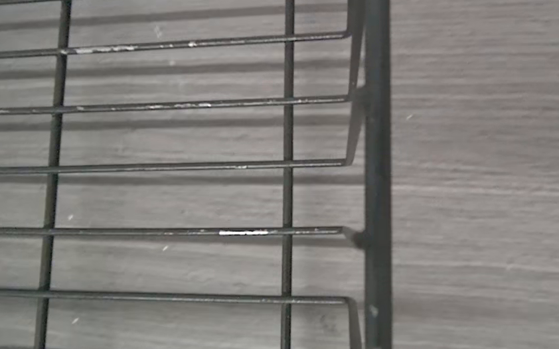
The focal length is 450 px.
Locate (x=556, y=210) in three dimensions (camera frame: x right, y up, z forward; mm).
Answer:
(117, -15, 170)

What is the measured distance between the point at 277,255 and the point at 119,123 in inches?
4.06

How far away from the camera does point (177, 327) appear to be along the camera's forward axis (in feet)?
0.732

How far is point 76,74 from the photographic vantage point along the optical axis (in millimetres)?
256

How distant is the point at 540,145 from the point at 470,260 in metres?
0.056

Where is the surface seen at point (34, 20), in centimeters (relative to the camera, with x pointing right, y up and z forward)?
(-12.6, 7.8, 26.8)

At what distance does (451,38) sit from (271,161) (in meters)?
0.100

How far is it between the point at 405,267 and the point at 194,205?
0.103m

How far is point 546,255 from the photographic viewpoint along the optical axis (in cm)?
17.0

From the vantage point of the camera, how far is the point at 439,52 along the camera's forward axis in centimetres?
19.3

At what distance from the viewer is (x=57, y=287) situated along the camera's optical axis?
0.247m

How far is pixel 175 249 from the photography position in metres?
0.227

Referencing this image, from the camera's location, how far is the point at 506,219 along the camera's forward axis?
177 millimetres

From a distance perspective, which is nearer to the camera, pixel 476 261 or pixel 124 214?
pixel 476 261

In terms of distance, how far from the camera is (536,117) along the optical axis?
0.577 ft

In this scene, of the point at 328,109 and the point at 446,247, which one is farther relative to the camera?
the point at 328,109

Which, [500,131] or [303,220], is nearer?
[500,131]
